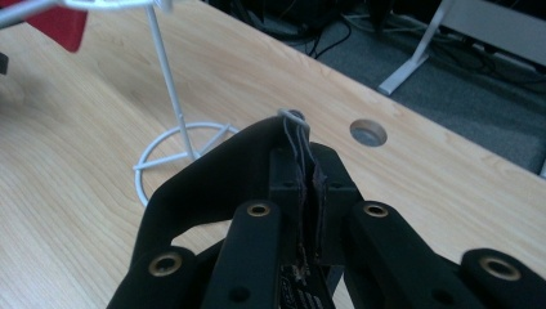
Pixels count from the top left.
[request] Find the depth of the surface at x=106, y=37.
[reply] It's about 45 centimeters away.
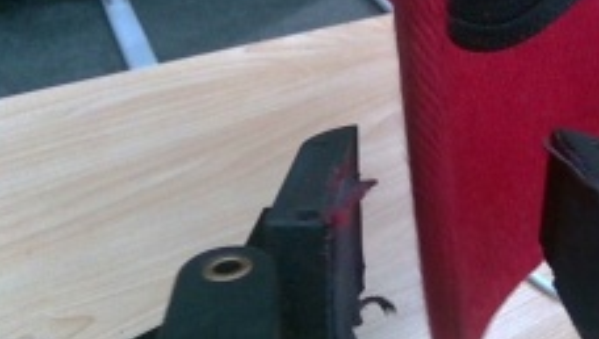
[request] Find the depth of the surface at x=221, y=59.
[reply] It's about 45 centimeters away.
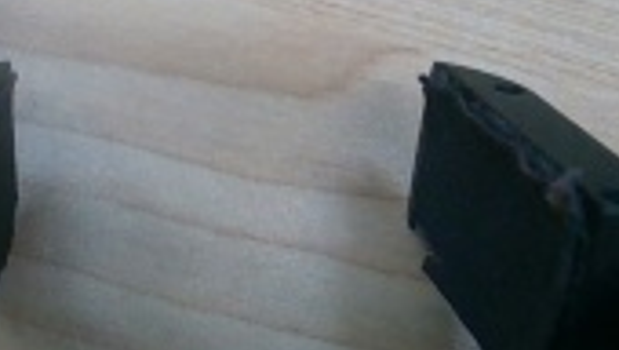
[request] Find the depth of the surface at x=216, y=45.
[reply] It's about 12 centimeters away.
